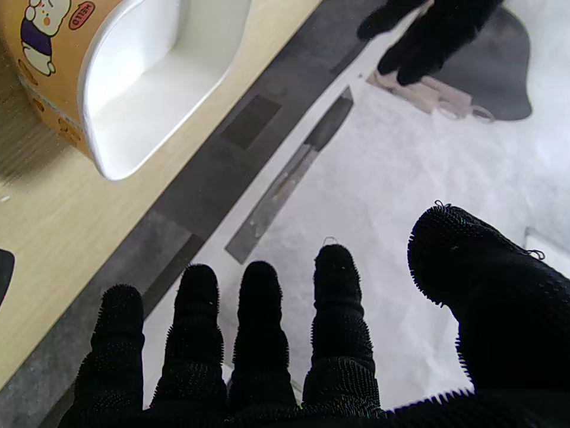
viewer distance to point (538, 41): 81 cm
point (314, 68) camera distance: 65 cm
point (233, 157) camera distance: 52 cm
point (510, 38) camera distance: 80 cm
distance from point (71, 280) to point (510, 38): 103 cm
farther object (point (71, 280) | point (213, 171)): point (213, 171)
